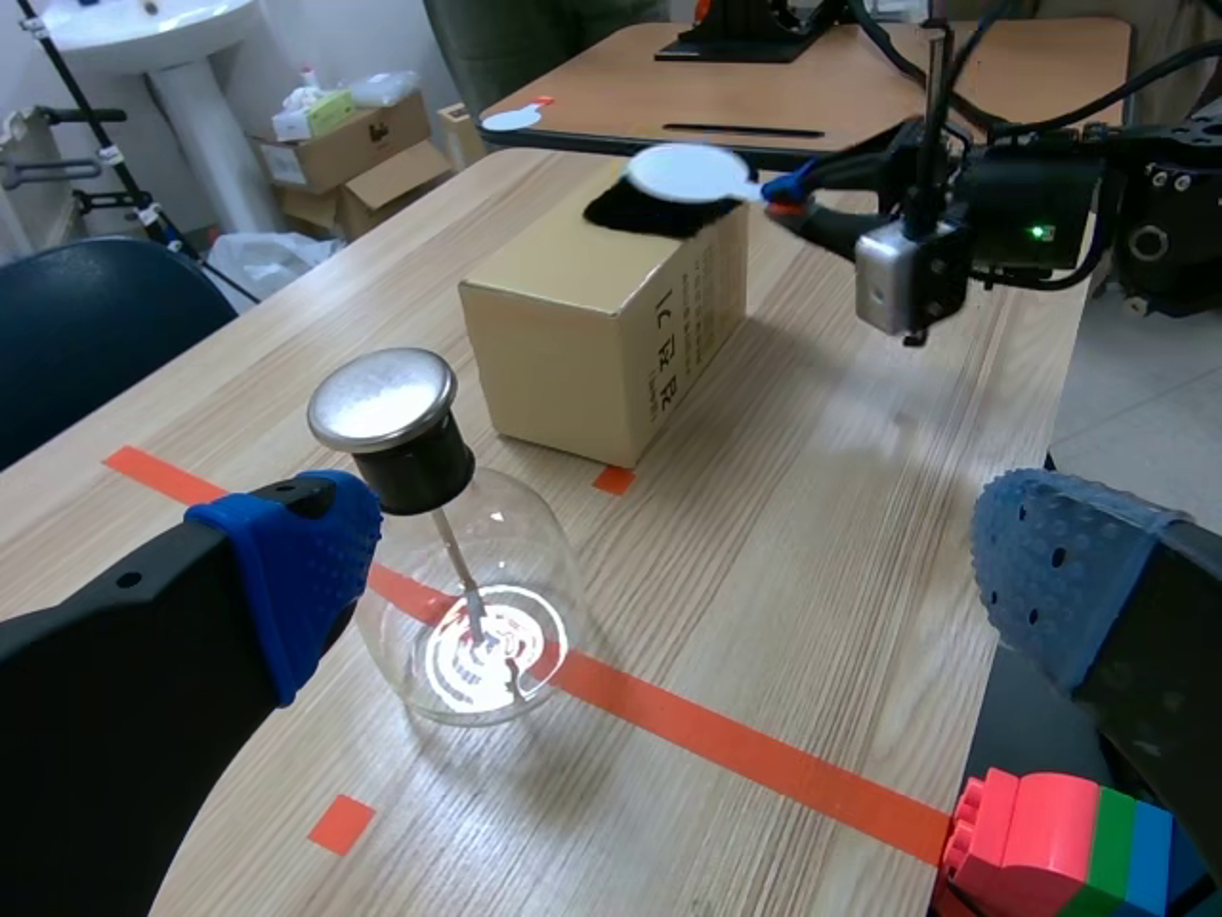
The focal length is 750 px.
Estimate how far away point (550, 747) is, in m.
0.311
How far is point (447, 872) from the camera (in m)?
0.279
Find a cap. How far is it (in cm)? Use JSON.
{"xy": [379, 409], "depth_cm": 24.0}
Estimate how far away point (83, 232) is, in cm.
205.5
